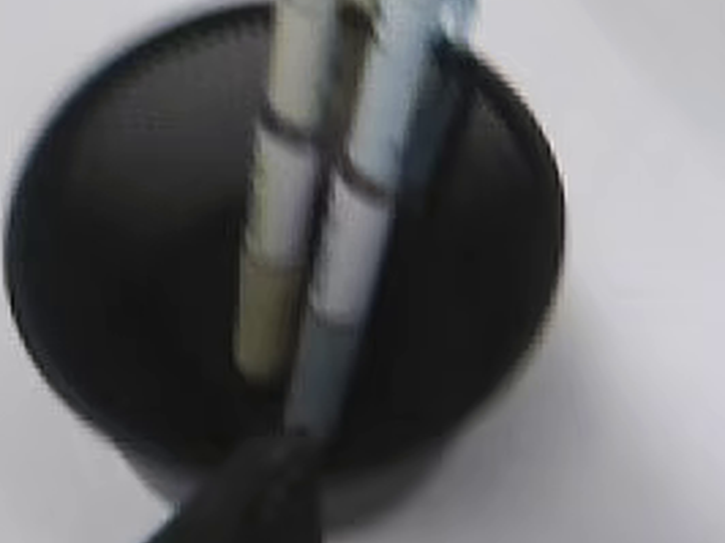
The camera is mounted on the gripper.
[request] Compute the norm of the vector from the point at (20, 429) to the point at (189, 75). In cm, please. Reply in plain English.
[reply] Looks like 9.6 cm.
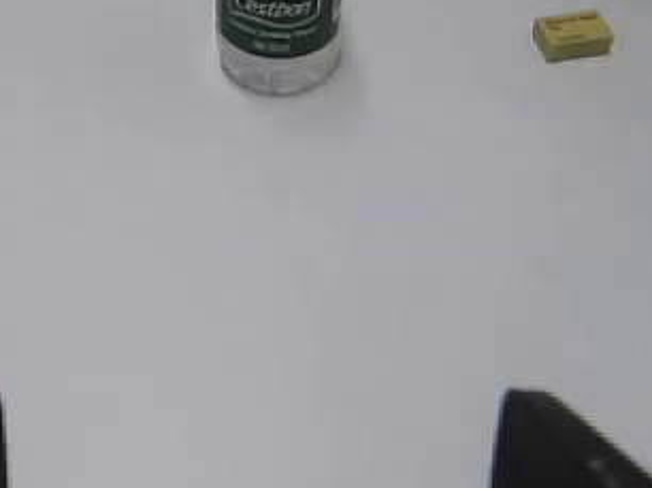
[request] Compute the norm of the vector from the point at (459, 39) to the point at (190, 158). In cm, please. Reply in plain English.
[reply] Looks like 15.2 cm.
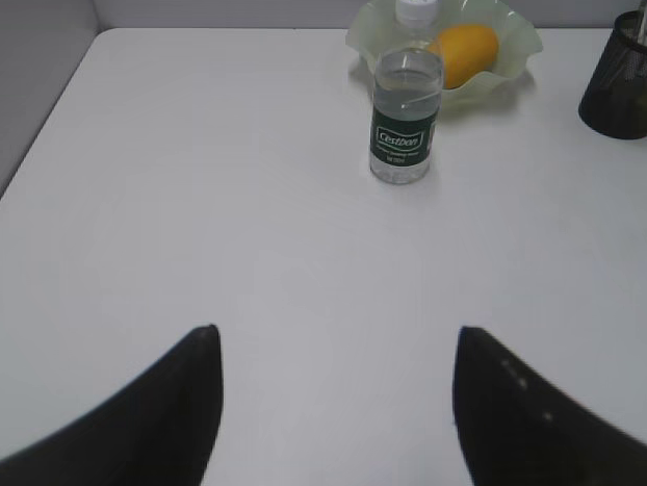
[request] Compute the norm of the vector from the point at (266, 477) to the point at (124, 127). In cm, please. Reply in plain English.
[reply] Looks like 39.5 cm.
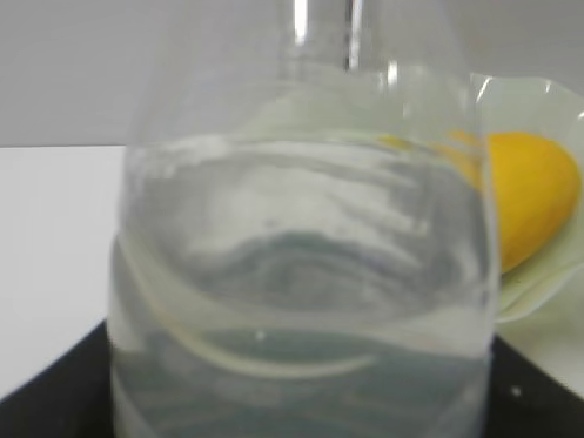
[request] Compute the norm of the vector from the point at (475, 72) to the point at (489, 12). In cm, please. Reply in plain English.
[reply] Looks like 4.3 cm.
